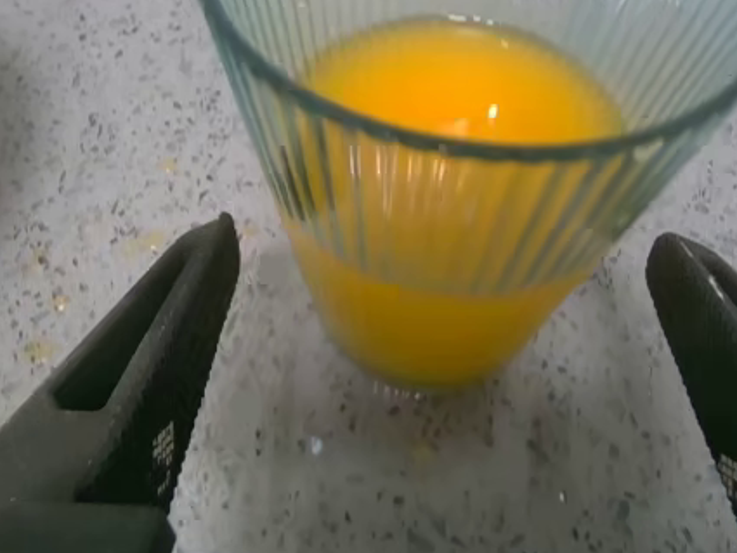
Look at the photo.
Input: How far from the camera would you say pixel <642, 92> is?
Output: I'd estimate 10.8 cm.
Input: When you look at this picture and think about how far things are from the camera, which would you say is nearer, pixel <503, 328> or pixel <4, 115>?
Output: Pixel <503, 328> is the nearer one.
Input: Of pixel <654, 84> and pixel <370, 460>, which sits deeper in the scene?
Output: Probably pixel <370, 460>.
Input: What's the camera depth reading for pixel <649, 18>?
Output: Estimated at 10.4 cm.
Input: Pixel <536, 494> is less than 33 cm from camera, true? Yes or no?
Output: Yes
